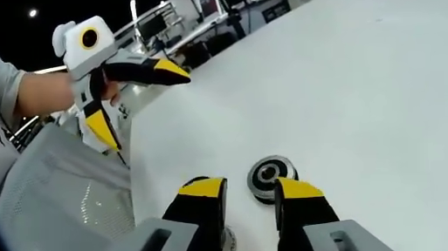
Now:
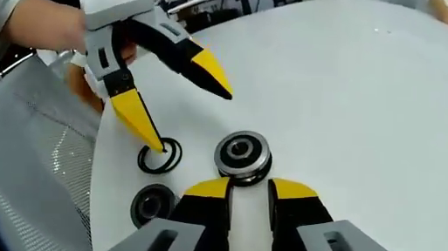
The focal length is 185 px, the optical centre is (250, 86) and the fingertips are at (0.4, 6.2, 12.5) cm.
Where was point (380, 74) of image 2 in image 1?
[377, 65]
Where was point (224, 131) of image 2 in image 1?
[250, 159]
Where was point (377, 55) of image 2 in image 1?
[371, 46]
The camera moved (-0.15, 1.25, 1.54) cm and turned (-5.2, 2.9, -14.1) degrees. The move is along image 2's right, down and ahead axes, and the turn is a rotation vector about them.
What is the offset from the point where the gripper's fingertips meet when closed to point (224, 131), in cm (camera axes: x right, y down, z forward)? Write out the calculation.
Match in image 1: (250, 159)
Lens distortion: small
Corrected for the turn = (250, 159) rotated by (5.2, -2.9, 14.1) degrees = (226, 137)
Parallax in y = 137 − 131 = 6 px, too small to triangulate
Depth ≈ 17.5 cm
Right of the camera ≈ -2.6 cm
Down from the camera ≈ 4.4 cm
Offset = (right, down, depth) − fingertips = (-2.6, 4.4, 17.5) − (0.4, 6.2, 12.5) = (-3.0, -1.8, 5.0) cm
Would closing now pinch that exact spot? no
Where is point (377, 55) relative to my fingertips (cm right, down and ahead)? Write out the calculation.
Match in image 1: (371, 46)
Lens distortion: too large to triangulate
Depth ≈ 25.0 cm
Right of the camera ≈ 20.9 cm
Down from the camera ≈ -5.1 cm
Offset = (right, down, depth) − fingertips = (20.9, -5.1, 25.0) − (0.4, 6.2, 12.5) = (20.5, -11.3, 12.5) cm
Would closing now pinch that exact spot? no
